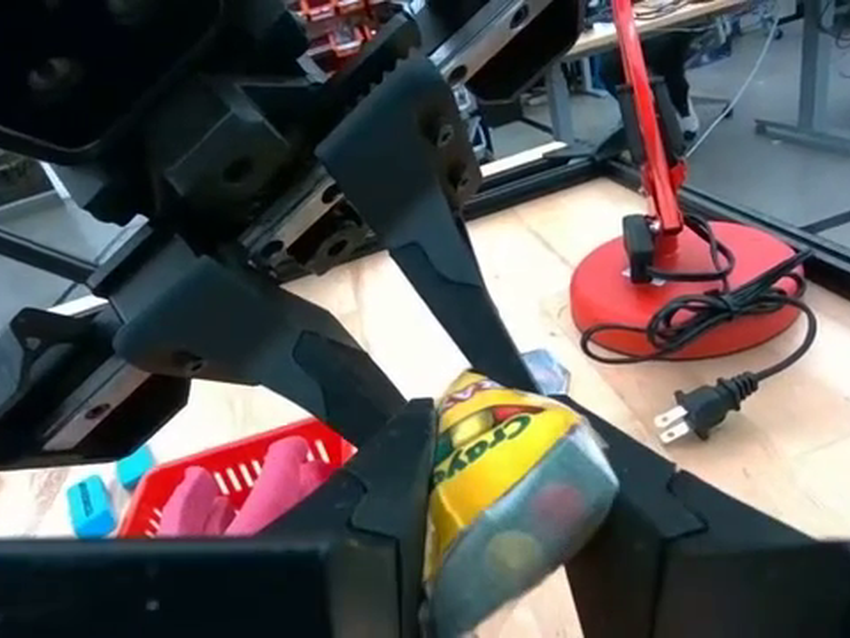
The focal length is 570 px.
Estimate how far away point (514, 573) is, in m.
0.066
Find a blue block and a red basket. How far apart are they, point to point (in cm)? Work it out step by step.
Blue block: pixel (87, 497), depth ≈ 37.1 cm
Red basket: pixel (234, 461), depth ≈ 29.7 cm
Difference across the image ≈ 12.9 cm
Depth difference = 37.1 − 29.7 = 7.4 cm
Straight-line distance = √(difference across the image² + depth difference²) = √(12.9² + 7.4²) = 14.9 cm
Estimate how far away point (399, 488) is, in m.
0.070
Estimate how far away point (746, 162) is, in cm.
264.2
